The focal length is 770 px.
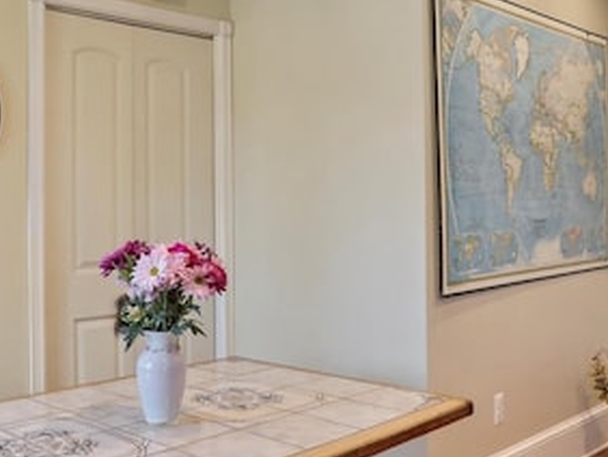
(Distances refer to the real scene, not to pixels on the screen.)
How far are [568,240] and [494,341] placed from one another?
0.78 m

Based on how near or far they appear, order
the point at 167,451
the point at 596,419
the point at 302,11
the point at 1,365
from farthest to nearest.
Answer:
the point at 596,419 → the point at 302,11 → the point at 1,365 → the point at 167,451

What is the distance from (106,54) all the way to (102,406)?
1590 millimetres

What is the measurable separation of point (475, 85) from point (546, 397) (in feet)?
4.80

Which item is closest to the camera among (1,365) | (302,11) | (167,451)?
(167,451)

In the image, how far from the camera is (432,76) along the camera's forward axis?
9.63ft

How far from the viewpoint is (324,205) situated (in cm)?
319

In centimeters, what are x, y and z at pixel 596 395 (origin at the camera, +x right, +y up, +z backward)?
(141, -82, -405)

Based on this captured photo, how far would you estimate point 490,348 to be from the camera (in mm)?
3261

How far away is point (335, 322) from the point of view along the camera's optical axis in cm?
317

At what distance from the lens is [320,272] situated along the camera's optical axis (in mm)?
3218

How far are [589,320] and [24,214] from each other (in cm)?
280

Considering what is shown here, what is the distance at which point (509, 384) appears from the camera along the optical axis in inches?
133

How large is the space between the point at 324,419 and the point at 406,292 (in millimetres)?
1111

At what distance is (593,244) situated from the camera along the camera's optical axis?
4038 mm

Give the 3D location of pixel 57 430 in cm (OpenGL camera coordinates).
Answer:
(-57, -47, -175)

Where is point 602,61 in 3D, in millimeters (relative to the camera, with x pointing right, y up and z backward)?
(1500, 858, -4141)

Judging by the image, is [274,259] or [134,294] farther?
[274,259]

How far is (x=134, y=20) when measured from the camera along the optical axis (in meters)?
3.09

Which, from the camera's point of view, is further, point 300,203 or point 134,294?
point 300,203

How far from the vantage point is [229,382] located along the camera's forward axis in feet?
7.42

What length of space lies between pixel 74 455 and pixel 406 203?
170cm
